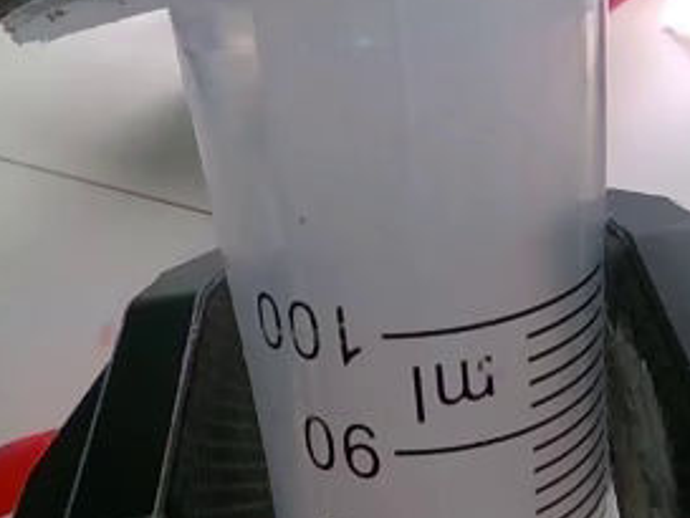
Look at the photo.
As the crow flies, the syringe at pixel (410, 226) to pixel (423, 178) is 4 mm.
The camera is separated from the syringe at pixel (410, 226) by 73 mm.
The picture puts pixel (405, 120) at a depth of 71 mm.
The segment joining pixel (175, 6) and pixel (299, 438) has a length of 36 mm.
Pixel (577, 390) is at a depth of 83 mm.
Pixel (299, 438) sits 82 mm from the camera.
